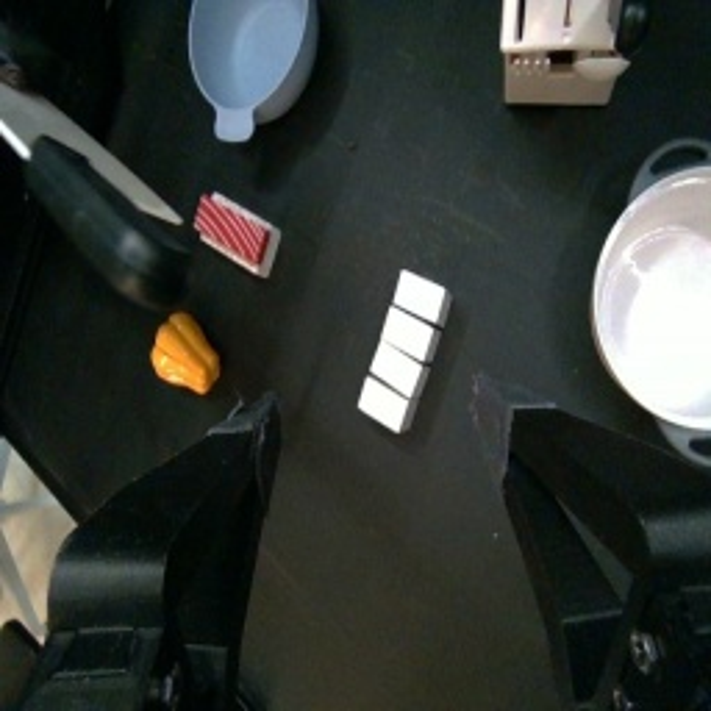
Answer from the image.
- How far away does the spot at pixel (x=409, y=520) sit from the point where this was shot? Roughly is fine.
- 406 mm
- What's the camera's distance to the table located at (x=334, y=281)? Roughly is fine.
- 444 mm
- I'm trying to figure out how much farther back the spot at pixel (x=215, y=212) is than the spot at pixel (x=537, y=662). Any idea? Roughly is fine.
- 112 mm
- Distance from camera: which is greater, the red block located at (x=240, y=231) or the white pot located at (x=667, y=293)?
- The red block
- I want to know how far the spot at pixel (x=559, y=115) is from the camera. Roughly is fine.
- 364 mm
